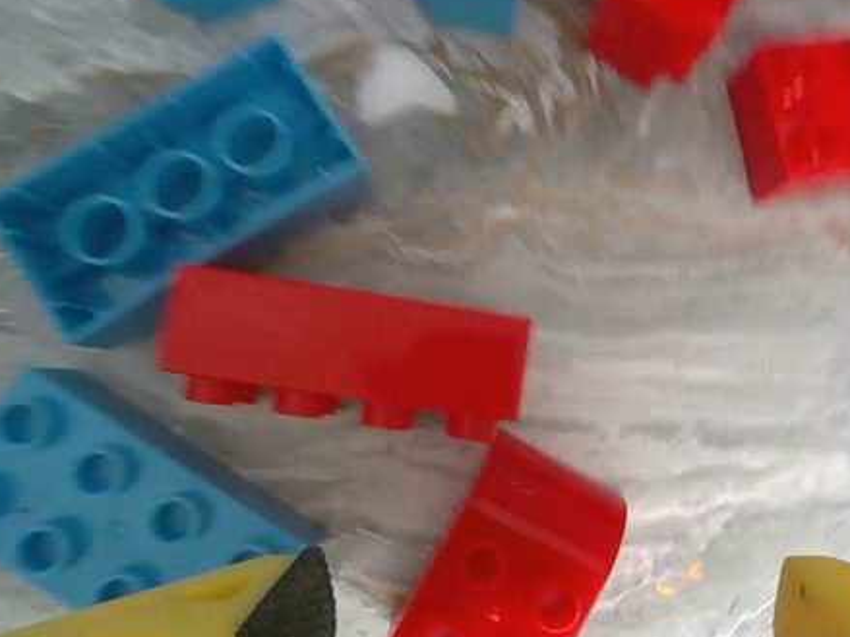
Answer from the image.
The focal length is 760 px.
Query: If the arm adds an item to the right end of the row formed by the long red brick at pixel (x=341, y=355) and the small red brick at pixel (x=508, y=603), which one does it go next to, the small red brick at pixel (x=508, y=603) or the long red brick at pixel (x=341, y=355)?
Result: the small red brick
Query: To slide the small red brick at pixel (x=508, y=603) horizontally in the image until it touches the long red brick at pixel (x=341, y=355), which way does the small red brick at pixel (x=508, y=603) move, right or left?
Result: left
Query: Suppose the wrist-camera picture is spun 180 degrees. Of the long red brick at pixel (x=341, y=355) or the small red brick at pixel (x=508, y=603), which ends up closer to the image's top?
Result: the small red brick
